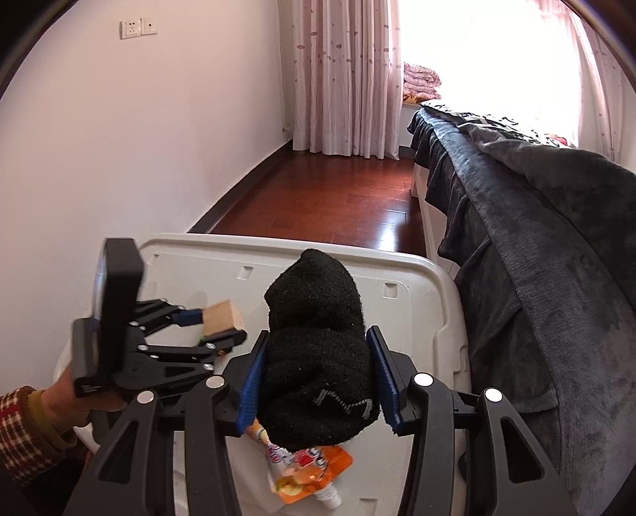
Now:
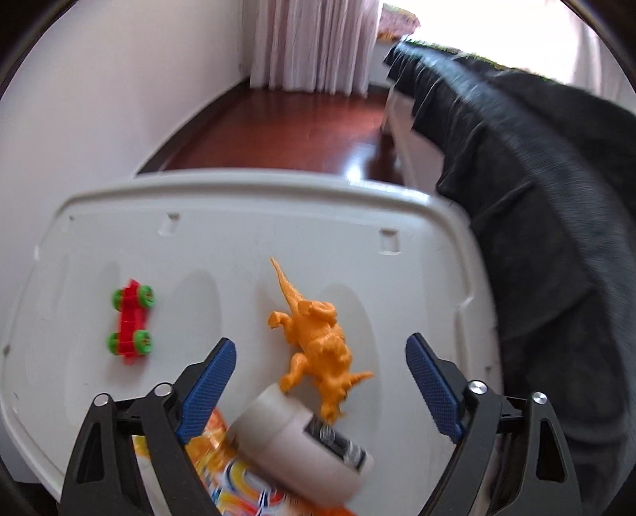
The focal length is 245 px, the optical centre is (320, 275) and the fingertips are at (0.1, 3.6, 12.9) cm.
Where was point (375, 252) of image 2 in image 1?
[379, 297]
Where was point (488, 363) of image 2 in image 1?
[457, 371]
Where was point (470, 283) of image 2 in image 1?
[447, 316]
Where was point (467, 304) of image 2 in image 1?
[442, 330]
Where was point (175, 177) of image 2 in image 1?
[245, 239]
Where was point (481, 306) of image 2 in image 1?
[453, 330]
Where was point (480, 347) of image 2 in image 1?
[450, 359]
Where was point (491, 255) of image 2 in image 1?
[470, 298]
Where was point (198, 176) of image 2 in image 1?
[264, 242]
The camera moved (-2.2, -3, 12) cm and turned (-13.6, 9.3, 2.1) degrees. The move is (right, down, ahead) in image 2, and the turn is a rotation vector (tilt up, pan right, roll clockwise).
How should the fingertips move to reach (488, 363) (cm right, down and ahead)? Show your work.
In image 1: (457, 371)
Lens distortion: too large to triangulate
Depth by eye ~ 16.2 cm
Right of the camera ~ 14.3 cm
Down from the camera ~ 7.6 cm
From the fingertips = (right, down, depth) - fingertips = (14.3, 7.6, 16.2) - (0.1, 3.6, 12.9) = (14.2, 4.0, 3.3) cm
Between the fingers? no
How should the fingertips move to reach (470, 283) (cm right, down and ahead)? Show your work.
In image 1: (447, 316)
Lens distortion: large, but it mostly cancels out here
Without the rotation = (447, 316) rotated by (13.6, -9.3, -2.1) degrees = (399, 253)
Parallax in x = 399 - 470 = -71 px
Pixels from centre = 399 - 320 = 79 px
Depth = (focal length * move right - pixels from centre * move ahead) / parallax = (245 * (-2.2) - 79 * 12) / (-71) = (-539 - 948) / (-71) = -1487 / (-71) = 20.9 cm
Right of the camera ~ 14.8 cm
Down from the camera ~ 0.8 cm
From the fingertips = (right, down, depth) - fingertips = (14.8, 0.8, 20.9) - (0.1, 3.6, 12.9) = (14.7, -2.8, 8.0) cm
Between the fingers? no
